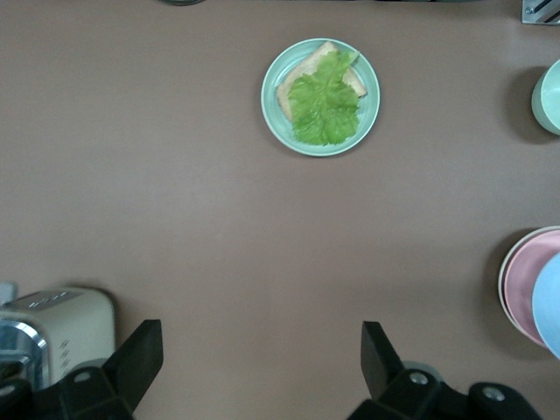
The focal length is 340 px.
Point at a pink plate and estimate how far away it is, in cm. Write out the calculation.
Position in the image: (528, 262)
Edges: (522, 331), (536, 236)
Span in the image = √((536 − 522)² + (331 − 236)²) = 96 px
Actual span ≈ 15.7 cm
Distance from the camera = focal length × actual span / span in the image = 340 × 15.7 / 96 = 55.6 cm
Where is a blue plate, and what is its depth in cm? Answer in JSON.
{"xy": [284, 63], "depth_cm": 59.0}
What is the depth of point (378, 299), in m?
0.594
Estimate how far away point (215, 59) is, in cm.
60.0
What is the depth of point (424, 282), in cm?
59.3
